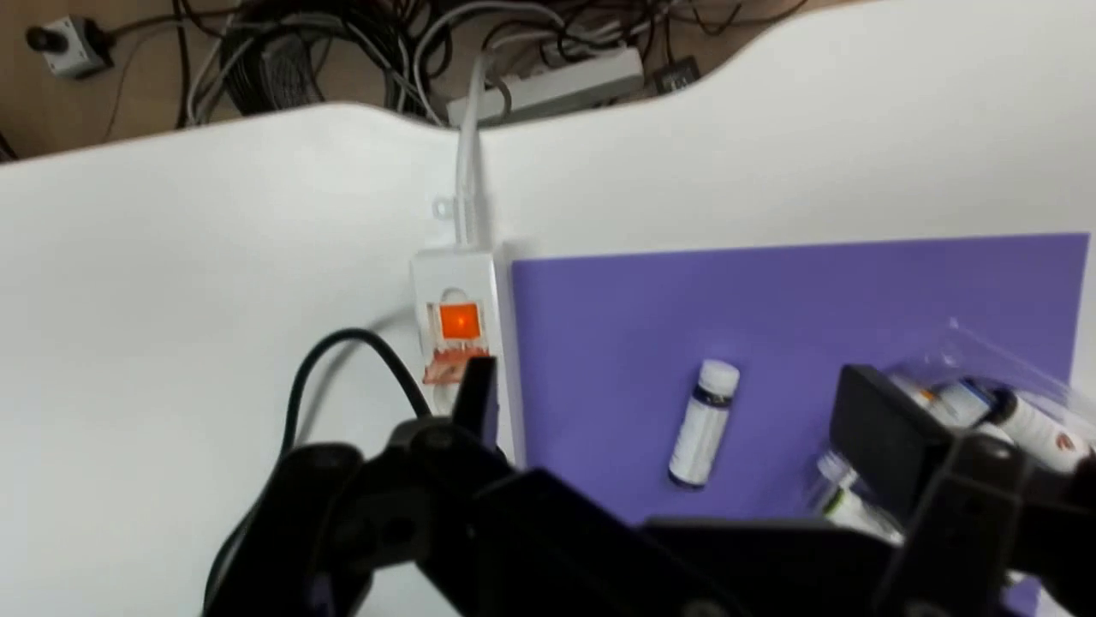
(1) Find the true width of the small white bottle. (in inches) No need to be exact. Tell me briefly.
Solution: Around 1 in across.
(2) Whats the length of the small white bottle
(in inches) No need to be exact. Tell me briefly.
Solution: About 3 in, I think.
